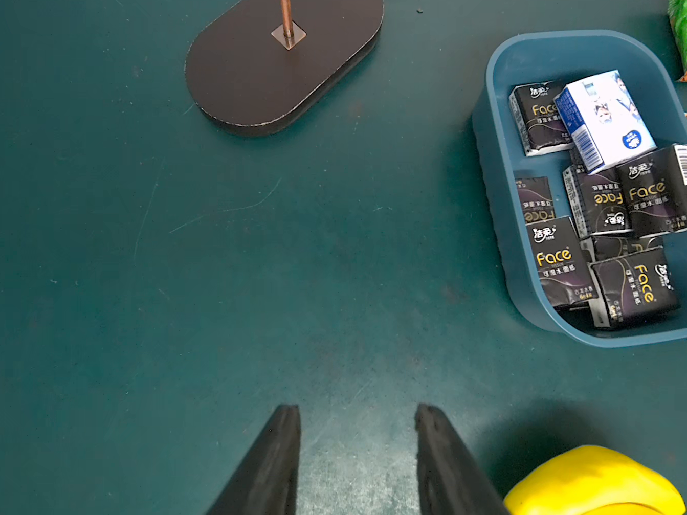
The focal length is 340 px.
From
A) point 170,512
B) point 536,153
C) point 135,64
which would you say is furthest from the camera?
point 135,64

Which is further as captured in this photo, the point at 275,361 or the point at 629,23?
the point at 629,23

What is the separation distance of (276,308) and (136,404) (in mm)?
122

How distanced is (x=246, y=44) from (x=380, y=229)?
0.683 ft

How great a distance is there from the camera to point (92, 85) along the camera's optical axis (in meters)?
0.326

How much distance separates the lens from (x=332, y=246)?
300mm

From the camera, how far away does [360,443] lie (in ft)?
0.892

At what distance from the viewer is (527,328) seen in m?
0.289

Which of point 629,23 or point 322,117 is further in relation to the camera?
point 629,23

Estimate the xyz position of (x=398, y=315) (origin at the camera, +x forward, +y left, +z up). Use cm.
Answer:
(29.0, -4.7, -4.5)

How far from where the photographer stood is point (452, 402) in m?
0.278

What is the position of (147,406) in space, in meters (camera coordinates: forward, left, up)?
(0.276, 0.148, -0.105)

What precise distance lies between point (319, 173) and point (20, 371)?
0.274m

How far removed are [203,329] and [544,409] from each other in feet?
0.923

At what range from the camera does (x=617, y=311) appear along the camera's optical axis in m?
0.246

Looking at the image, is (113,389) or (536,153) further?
(536,153)

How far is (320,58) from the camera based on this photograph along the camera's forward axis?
1.037ft

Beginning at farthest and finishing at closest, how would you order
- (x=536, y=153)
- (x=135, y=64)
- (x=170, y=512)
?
(x=135, y=64) → (x=536, y=153) → (x=170, y=512)

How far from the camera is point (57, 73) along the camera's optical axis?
328 mm

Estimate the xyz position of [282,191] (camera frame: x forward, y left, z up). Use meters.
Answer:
(0.309, 0.054, 0.056)

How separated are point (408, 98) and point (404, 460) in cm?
29.8

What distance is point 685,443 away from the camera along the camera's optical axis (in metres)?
0.273

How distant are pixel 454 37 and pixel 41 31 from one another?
0.413 m
